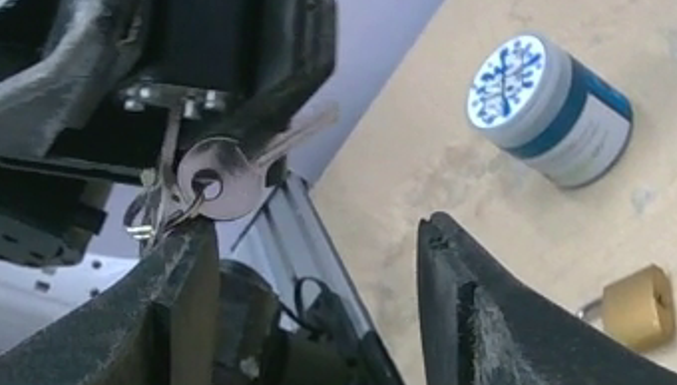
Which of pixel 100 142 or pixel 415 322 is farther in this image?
pixel 415 322

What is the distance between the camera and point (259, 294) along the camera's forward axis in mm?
514

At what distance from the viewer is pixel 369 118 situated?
29.69 inches

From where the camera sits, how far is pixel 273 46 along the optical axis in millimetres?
129

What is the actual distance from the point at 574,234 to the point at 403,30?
1.129 ft

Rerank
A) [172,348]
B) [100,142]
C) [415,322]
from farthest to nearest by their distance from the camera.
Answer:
[415,322] → [100,142] → [172,348]

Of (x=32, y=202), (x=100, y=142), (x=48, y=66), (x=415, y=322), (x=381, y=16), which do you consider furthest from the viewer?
(x=381, y=16)

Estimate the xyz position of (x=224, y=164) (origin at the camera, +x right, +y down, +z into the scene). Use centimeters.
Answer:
(-2.3, -0.6, 17.3)

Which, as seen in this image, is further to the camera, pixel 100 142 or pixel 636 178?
pixel 636 178

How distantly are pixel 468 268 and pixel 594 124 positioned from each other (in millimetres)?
376

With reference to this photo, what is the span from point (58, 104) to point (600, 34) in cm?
45.9

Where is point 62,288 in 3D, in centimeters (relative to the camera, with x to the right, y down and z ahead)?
(-15.5, 5.3, 48.6)

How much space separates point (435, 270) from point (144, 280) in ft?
0.147

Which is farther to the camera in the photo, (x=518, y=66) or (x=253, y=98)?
(x=518, y=66)

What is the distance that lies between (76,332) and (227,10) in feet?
0.188

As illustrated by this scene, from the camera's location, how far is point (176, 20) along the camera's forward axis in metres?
0.127

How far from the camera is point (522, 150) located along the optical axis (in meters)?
0.474

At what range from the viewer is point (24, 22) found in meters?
0.165

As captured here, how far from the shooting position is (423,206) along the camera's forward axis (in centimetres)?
62.4

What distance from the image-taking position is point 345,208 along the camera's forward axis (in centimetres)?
71.8

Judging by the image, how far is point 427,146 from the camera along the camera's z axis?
65.4cm

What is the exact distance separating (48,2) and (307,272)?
0.563 m

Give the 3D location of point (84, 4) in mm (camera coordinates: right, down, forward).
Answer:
(-35, -26, 118)
